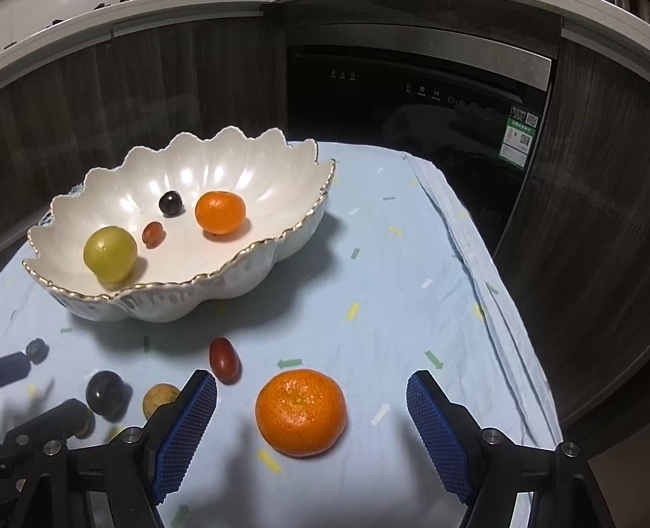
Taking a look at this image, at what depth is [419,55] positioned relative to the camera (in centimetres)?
38.7

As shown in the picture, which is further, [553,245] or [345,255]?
[553,245]

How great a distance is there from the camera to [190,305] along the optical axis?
159 millimetres

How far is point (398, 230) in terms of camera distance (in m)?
0.283

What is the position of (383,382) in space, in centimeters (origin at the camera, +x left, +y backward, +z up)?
(-3.5, -16.4, -6.8)

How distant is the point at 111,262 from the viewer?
0.625 ft

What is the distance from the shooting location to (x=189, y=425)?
0.263 feet

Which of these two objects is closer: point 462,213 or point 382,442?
point 382,442

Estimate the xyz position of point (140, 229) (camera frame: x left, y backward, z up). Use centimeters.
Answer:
(19.2, -27.5, 4.0)

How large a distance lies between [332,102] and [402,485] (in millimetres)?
654

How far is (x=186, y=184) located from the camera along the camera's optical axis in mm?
323

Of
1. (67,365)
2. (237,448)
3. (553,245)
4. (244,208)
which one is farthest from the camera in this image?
(553,245)

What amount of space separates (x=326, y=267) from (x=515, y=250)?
33.8cm

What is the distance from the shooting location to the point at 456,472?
0.212 feet

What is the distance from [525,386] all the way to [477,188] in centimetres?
35.3

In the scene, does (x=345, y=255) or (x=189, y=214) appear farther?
(x=189, y=214)

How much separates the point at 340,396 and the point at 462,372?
3.40 inches

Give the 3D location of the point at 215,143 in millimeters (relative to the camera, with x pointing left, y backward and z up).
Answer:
(131, -332, 149)

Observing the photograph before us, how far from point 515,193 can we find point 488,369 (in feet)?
1.044

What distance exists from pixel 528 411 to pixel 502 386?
0.082 ft

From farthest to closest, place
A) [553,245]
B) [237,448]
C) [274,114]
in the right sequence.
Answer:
[274,114] > [553,245] > [237,448]

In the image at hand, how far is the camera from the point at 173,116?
0.570 meters

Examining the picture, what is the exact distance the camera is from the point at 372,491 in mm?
115
